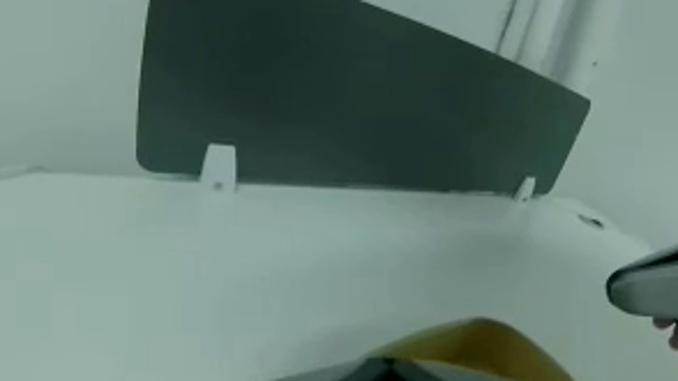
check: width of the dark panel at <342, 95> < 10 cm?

no

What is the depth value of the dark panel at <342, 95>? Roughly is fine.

The depth is 42 cm.

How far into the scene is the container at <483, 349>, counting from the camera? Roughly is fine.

Roughly 26 cm from the viewpoint.

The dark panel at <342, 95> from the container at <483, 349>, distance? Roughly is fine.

32 cm

